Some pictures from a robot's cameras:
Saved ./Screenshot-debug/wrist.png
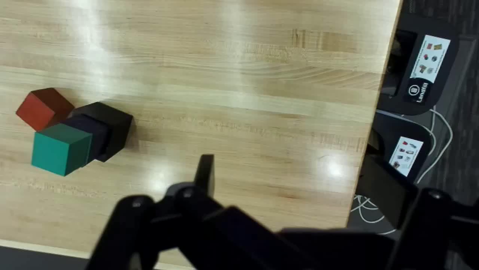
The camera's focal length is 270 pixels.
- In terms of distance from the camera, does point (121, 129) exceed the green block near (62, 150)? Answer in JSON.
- {"answer": true}
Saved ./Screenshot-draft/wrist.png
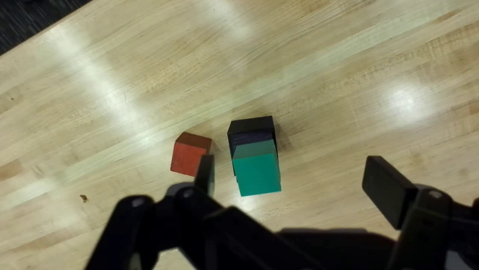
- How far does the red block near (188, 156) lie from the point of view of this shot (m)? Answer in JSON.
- {"answer_m": 0.415}
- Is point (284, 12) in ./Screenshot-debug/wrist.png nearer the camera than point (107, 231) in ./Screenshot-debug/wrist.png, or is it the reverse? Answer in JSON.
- {"answer": "point (107, 231) in ./Screenshot-debug/wrist.png"}
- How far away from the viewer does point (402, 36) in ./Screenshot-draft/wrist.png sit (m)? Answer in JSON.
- {"answer_m": 0.384}
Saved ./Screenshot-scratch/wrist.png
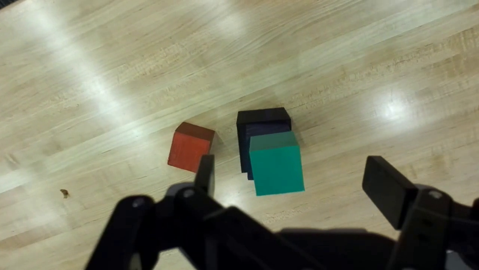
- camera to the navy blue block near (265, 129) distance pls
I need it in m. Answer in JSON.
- {"answer_m": 0.309}
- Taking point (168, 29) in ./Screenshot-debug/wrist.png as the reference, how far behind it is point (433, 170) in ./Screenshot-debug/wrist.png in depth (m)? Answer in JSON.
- {"answer_m": 0.833}
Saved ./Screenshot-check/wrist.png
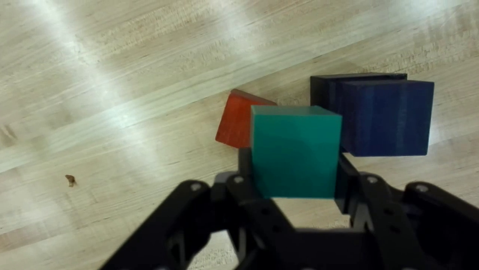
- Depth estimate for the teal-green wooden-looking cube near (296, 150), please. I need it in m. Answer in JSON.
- {"answer_m": 0.146}
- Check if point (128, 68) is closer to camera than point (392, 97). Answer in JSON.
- {"answer": false}
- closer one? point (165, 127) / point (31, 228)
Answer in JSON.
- {"answer": "point (165, 127)"}
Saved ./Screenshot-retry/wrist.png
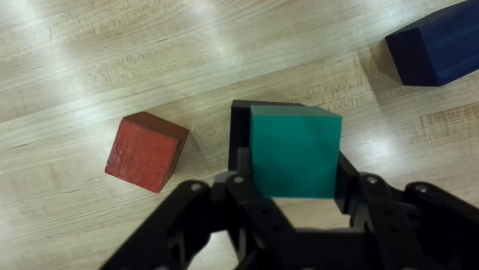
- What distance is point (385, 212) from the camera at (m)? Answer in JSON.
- {"answer_m": 0.094}
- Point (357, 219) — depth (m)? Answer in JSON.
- {"answer_m": 0.117}
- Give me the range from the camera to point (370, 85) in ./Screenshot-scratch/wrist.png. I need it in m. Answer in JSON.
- {"answer_m": 0.377}
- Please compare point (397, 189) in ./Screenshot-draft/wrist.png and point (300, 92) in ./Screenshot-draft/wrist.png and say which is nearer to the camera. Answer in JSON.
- {"answer": "point (397, 189) in ./Screenshot-draft/wrist.png"}
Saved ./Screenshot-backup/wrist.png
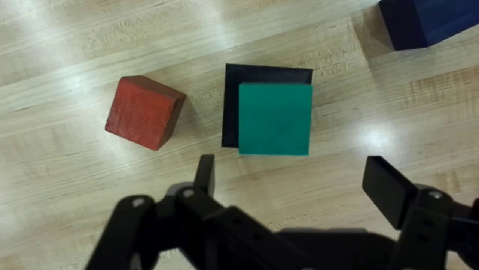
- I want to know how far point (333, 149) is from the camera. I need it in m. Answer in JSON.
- {"answer_m": 0.293}
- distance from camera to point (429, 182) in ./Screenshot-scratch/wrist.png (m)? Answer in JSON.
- {"answer_m": 0.414}
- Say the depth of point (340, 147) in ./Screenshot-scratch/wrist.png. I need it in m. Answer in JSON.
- {"answer_m": 0.406}
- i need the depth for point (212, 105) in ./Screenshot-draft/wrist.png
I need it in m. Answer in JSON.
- {"answer_m": 0.441}
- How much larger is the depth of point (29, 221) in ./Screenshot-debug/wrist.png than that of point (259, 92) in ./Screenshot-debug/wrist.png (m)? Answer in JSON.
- {"answer_m": 0.121}
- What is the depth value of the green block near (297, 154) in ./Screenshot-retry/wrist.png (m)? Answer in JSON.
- {"answer_m": 0.146}
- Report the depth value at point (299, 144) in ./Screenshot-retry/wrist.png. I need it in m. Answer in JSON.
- {"answer_m": 0.145}
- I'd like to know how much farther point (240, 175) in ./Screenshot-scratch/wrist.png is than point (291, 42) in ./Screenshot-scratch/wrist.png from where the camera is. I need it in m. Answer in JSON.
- {"answer_m": 0.064}
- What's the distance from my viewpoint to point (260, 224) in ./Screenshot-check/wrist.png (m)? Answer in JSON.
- {"answer_m": 0.088}
